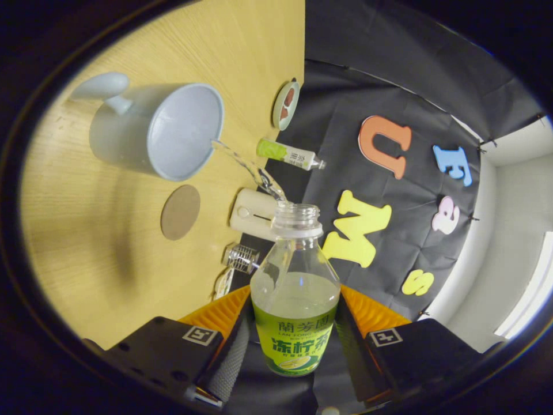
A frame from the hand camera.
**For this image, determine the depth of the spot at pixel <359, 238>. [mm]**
791

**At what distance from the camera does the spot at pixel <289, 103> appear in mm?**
585

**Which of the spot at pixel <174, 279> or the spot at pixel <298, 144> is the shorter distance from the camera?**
spot at pixel <174, 279>

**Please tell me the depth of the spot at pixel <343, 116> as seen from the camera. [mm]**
712

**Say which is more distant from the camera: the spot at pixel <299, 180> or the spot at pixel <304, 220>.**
spot at pixel <299, 180>

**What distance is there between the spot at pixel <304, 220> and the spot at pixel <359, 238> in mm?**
791

